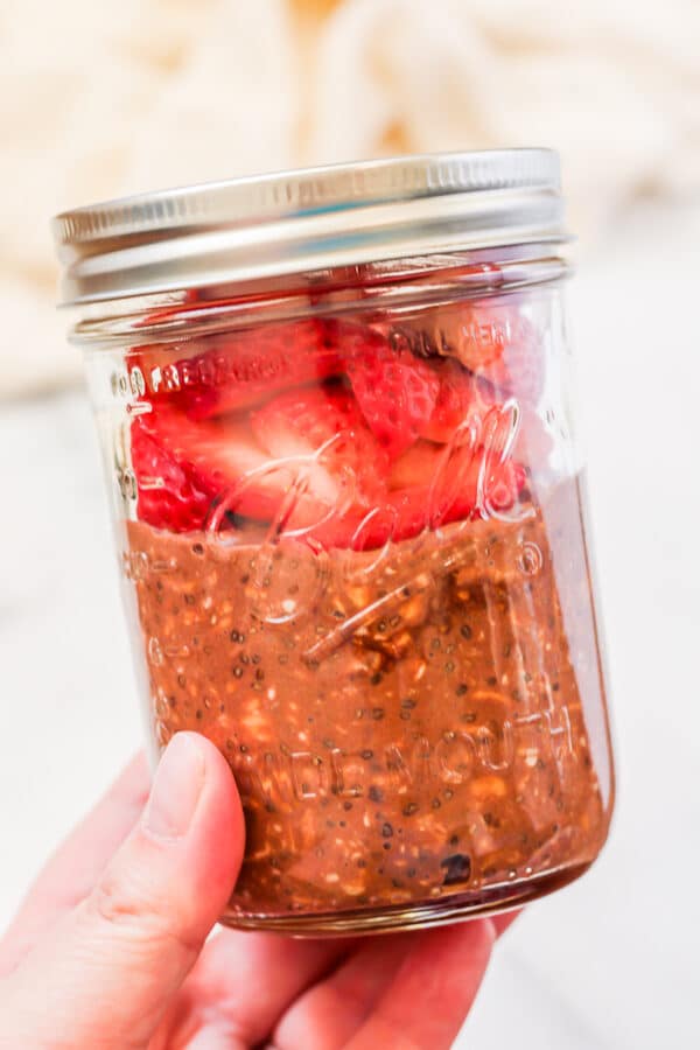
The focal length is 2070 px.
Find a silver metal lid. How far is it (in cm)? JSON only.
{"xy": [309, 223], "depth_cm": 34.3}
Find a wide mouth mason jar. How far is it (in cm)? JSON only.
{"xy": [358, 523], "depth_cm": 34.5}
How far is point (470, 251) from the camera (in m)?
0.354
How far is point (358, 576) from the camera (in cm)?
34.6
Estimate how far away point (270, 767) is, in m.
0.359
